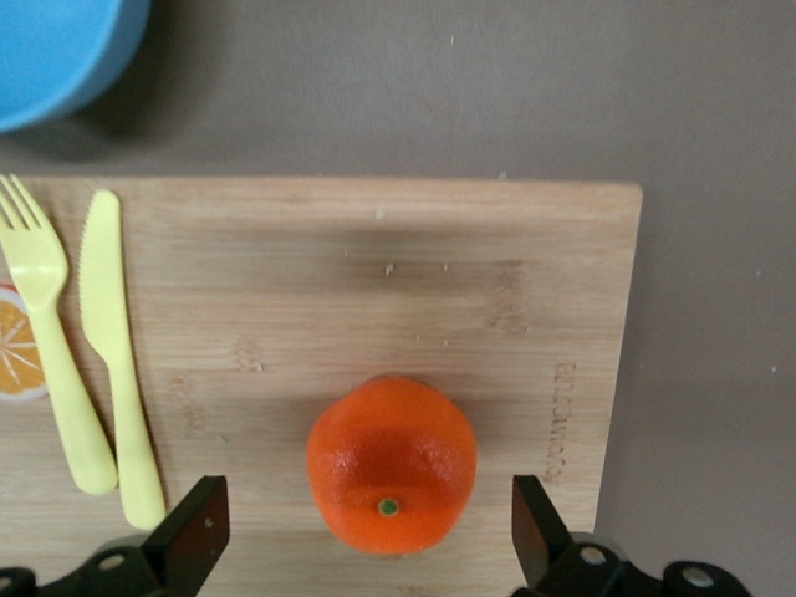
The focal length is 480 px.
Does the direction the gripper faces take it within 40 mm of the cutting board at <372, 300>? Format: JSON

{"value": false}

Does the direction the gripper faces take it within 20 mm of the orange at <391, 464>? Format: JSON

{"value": true}

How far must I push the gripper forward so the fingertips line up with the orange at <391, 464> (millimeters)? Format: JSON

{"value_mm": 24}

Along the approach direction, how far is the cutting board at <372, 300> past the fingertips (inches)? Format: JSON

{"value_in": 2.6}

